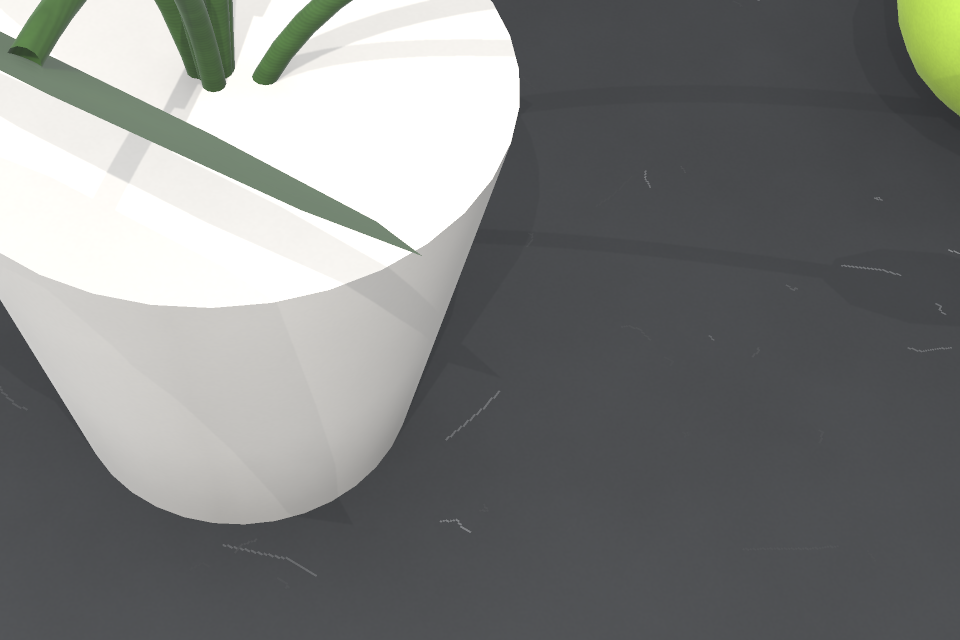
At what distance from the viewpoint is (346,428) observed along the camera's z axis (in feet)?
0.88

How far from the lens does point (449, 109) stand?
24.2cm

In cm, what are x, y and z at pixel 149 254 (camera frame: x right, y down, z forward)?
(-4.9, -1.0, 21.9)

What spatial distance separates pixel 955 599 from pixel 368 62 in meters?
0.16

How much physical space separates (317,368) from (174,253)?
0.108ft

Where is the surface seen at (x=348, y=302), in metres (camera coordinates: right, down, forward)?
(-0.020, -0.003, 0.224)

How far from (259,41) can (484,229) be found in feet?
0.35

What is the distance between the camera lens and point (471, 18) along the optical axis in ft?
0.84

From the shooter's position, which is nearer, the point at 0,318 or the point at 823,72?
the point at 0,318

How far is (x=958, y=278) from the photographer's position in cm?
34.8

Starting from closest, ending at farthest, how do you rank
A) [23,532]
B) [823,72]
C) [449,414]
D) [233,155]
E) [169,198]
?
[233,155] → [169,198] → [23,532] → [449,414] → [823,72]

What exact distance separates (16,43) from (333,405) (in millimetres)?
108

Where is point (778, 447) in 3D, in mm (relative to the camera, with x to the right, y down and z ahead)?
(64, 27, 315)

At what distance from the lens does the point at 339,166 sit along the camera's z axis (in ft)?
0.76

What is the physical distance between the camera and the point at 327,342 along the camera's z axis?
232 millimetres

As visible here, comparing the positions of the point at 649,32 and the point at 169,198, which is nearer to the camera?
the point at 169,198

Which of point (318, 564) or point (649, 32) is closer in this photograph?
point (318, 564)

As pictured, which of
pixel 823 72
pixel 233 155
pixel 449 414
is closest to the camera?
pixel 233 155

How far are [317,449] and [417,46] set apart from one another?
76mm

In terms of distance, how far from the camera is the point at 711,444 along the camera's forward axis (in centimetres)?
31.4

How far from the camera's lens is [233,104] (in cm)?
23.9

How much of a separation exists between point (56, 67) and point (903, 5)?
9.80 inches

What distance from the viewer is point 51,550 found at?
0.941 feet
